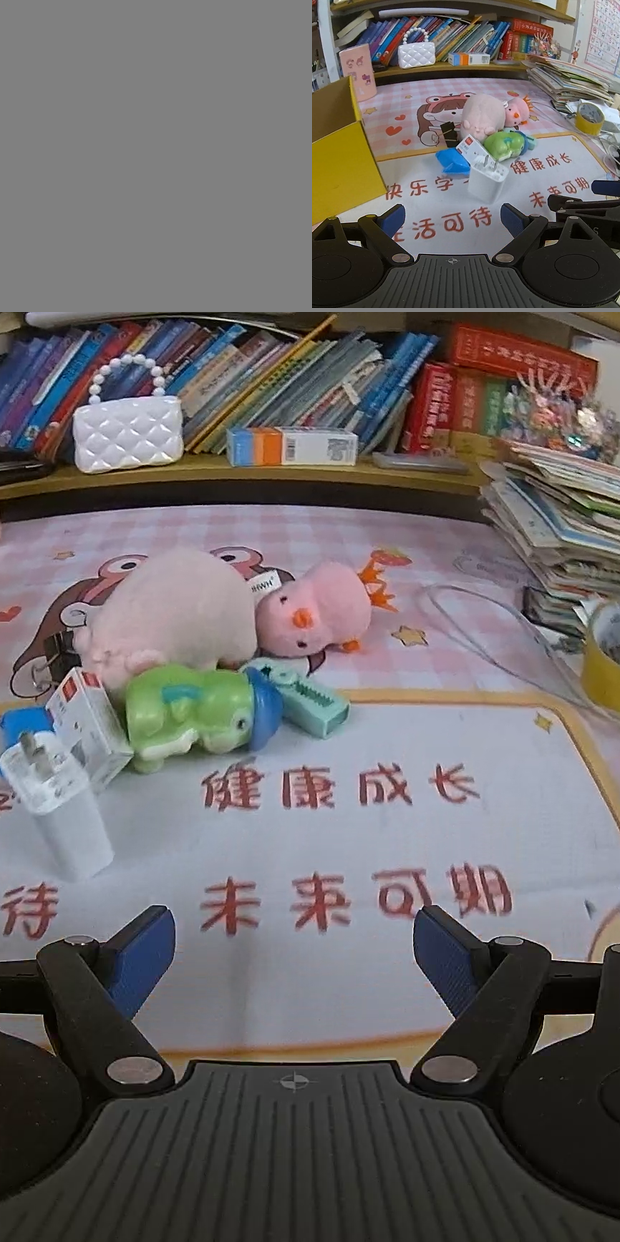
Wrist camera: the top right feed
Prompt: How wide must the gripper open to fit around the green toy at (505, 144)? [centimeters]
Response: 4.2 centimeters, roughly.

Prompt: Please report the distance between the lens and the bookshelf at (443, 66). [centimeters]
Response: The depth is 53.9 centimeters.

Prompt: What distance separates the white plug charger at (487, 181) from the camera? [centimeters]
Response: Close to 20.0 centimeters.

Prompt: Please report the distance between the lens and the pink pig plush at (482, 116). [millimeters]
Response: 263 millimeters or so.

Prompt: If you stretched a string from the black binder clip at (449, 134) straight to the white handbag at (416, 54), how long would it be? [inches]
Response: 15.4 inches

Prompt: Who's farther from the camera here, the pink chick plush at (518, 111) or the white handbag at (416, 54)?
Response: Looks like the white handbag.

